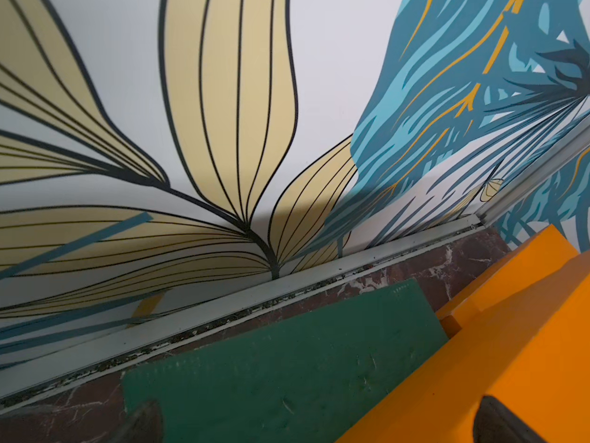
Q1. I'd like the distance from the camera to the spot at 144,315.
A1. ~31.9 centimetres

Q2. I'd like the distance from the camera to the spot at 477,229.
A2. ~63.6 centimetres

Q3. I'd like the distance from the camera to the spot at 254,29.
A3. ~15.3 centimetres

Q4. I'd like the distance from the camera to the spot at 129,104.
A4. ~15.5 centimetres

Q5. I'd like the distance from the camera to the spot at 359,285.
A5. ~42.5 centimetres

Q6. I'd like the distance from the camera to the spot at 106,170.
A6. ~17.6 centimetres

